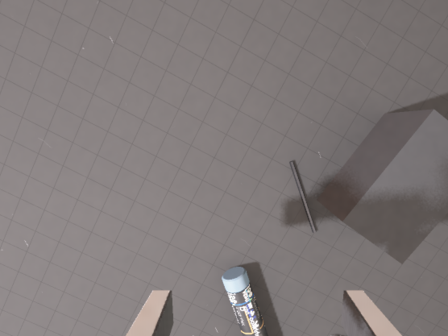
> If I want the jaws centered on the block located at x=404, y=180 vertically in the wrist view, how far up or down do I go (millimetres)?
up: 51
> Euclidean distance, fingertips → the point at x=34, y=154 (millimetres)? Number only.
183
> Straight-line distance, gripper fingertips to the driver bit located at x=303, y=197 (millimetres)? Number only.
97
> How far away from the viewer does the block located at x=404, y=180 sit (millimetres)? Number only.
154
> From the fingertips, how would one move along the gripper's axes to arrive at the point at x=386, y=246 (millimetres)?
right: 77, up: 12, forward: 38
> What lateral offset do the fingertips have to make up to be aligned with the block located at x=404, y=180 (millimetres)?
right: 84
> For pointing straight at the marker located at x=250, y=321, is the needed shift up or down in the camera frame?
down
